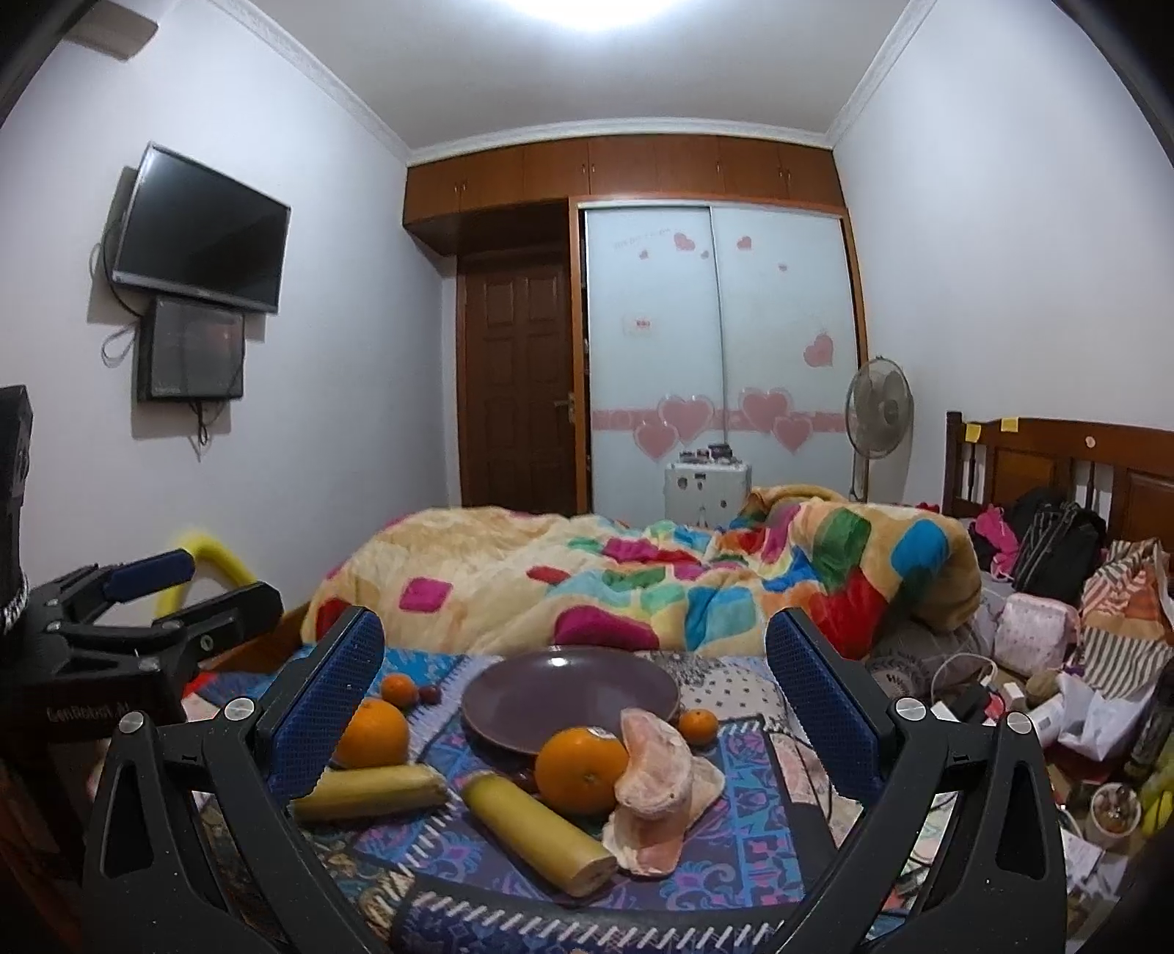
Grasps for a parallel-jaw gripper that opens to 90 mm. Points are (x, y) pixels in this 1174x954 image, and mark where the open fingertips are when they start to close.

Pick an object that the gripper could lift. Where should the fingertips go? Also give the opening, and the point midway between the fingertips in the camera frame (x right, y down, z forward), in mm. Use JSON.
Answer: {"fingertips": [[366, 700], [431, 683]], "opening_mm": 70, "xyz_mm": [-169, 200, 387]}

